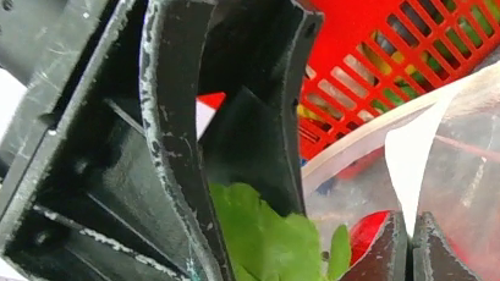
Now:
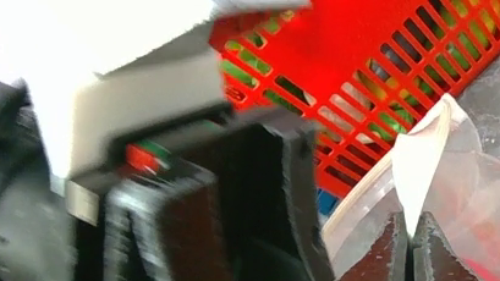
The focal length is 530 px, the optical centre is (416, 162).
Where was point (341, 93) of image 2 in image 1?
[343, 66]
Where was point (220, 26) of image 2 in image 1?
moved
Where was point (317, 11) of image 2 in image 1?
out of view
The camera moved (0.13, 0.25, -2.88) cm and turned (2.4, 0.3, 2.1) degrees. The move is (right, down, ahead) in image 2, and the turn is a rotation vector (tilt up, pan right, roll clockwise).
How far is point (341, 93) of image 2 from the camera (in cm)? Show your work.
Same point in image 1: (343, 66)
Lens distortion: small
Without the rotation = (343, 66) rotated by (-2.4, -0.3, -2.1) degrees = (338, 91)
Disparity in x = 338 - 341 = -3 px, too small to triangulate
Depth ≈ 46.4 cm
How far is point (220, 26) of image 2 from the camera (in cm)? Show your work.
Same point in image 1: it moved, so can't triangulate
Depth ≈ 12.2 cm
